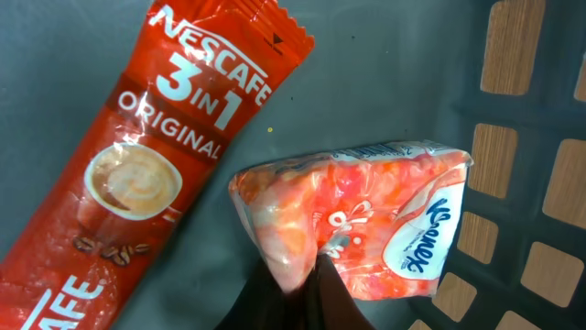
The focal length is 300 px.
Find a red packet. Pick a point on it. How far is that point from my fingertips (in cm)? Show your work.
Where the fingertips would meet: at (291, 270), depth ≈ 9.5 cm
Red packet: at (221, 49), depth ≈ 6.6 cm
Ahead = object depth - fingertip depth = 6.6 - 9.5 = -2.9 cm
Right of the fingertips ≈ -1.5 cm
Down from the fingertips ≈ -6.0 cm
Distance = √(ahead² + right² + down²) = √((-2.9)² + (-1.5)² + (-6.0)²) = 6.8 cm
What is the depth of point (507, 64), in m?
0.086
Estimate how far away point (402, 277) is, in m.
0.098
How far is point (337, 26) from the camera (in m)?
0.085
